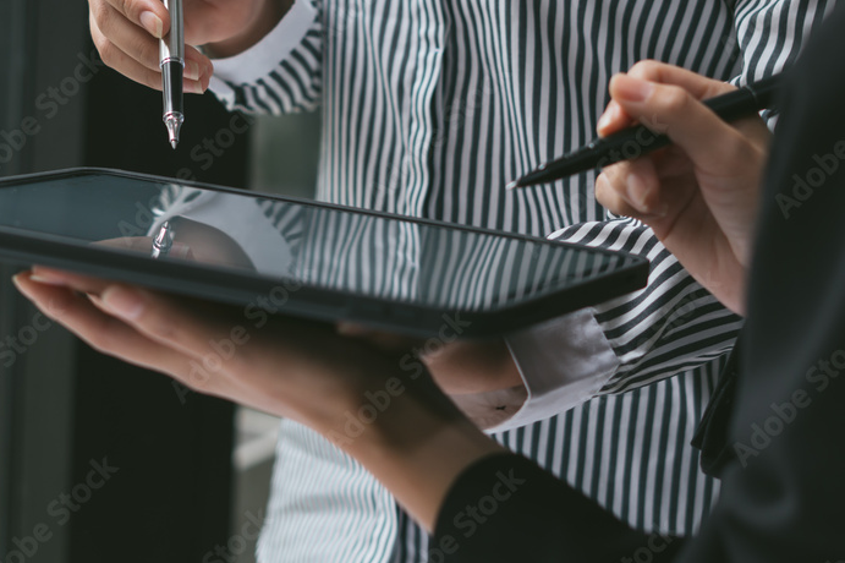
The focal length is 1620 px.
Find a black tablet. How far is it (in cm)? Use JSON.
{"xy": [259, 247], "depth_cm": 53.6}
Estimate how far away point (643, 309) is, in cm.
61.2
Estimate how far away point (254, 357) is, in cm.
53.6
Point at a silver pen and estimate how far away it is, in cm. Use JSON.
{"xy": [174, 7], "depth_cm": 65.9}
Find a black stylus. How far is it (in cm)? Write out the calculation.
Location: (649, 138)
Endpoints: (508, 185), (779, 87)
Size in the image = sqrt((779 - 508)^2 + (185 - 87)^2) = 288 px
True size: about 9.5 cm
Distance from the camera = focal length * true size / size in the image = 1620 * 9.5 / 288 = 53.4 cm
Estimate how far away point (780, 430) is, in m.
0.416
